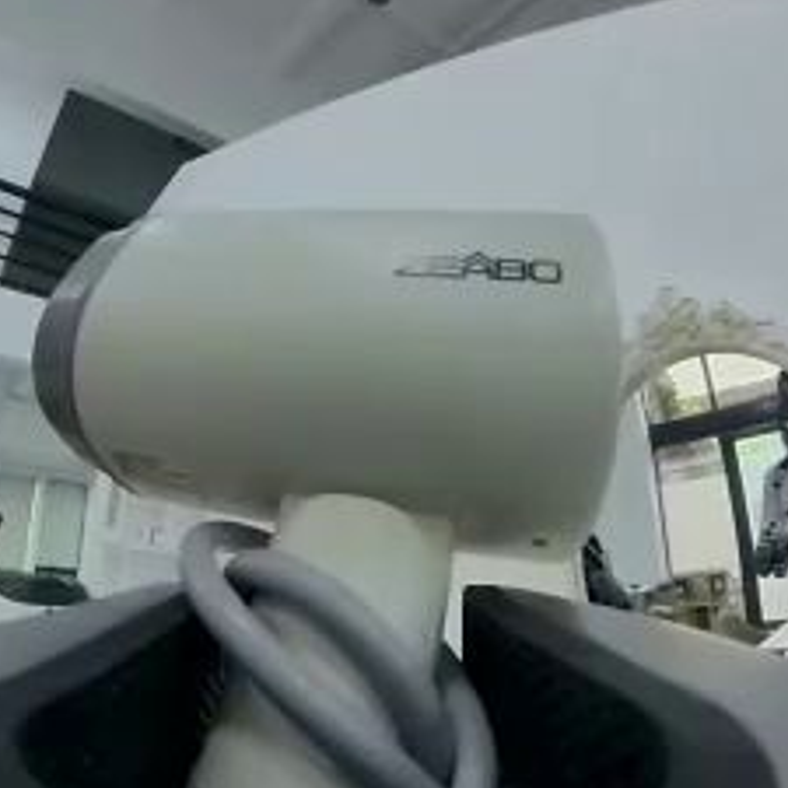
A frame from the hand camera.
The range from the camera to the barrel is 9 cm.
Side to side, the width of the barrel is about 5 cm.
